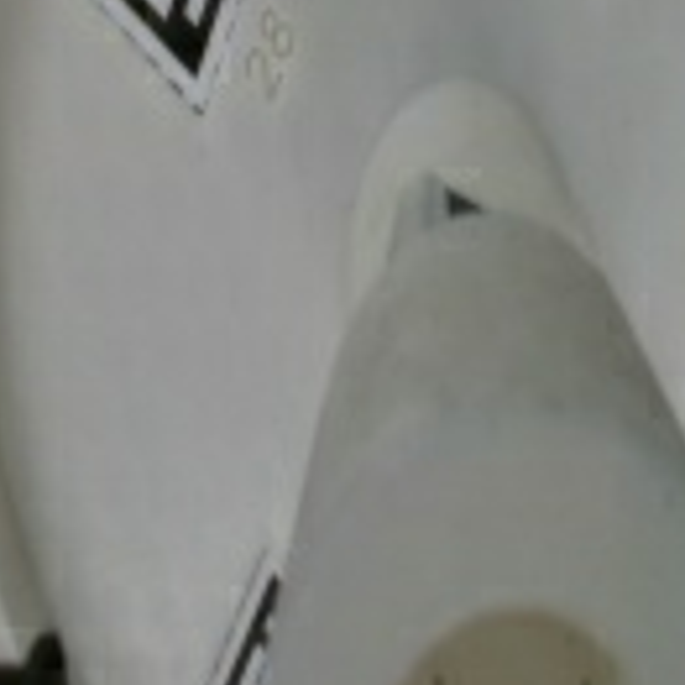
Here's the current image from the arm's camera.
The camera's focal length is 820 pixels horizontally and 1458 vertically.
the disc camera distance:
16 centimetres.
